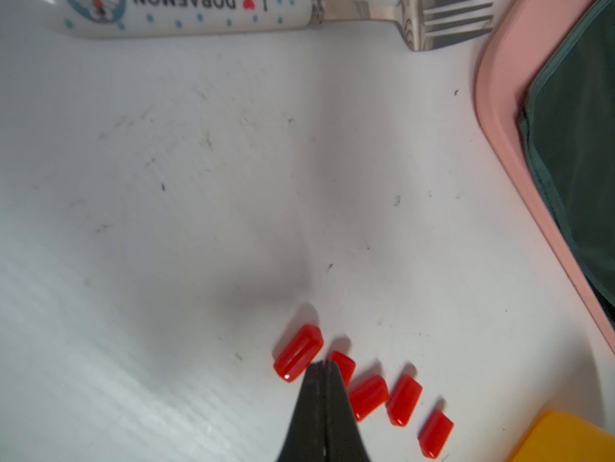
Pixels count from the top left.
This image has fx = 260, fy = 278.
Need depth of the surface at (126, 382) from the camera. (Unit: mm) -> 97 mm, roughly.
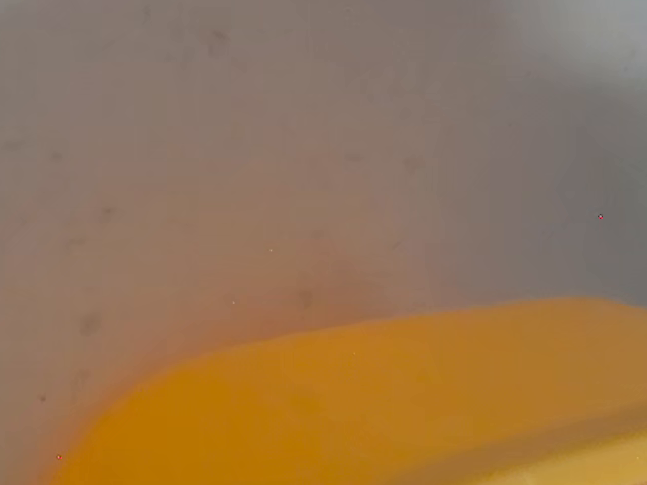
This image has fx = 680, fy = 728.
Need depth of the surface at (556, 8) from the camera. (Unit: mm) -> 184 mm, roughly.
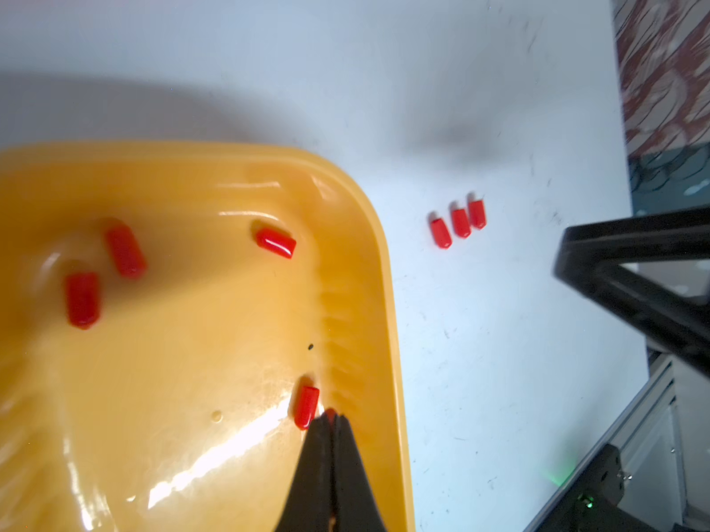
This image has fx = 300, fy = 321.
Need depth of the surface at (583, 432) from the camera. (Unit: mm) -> 384 mm, roughly.
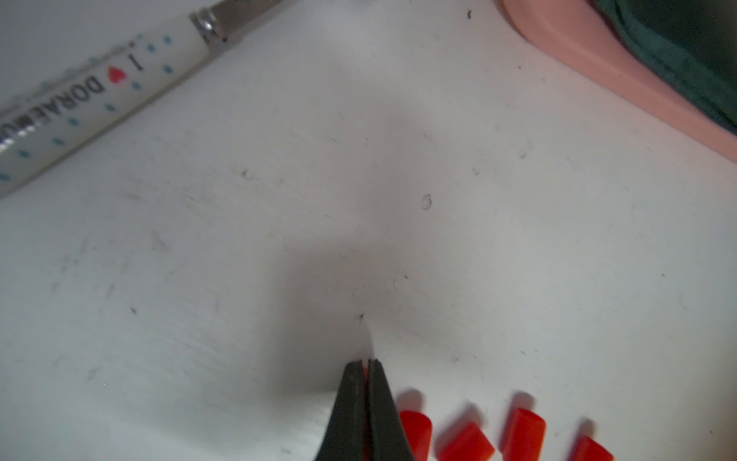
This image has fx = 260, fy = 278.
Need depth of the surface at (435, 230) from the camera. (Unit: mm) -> 96 mm, roughly.
